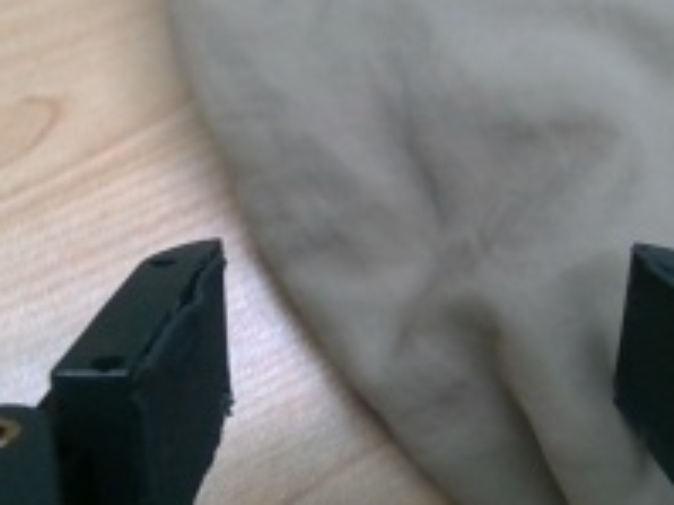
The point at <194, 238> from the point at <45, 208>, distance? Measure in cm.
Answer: 3.1 cm
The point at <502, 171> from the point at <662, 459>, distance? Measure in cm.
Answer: 6.4 cm
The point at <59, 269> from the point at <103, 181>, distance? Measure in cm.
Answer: 2.1 cm
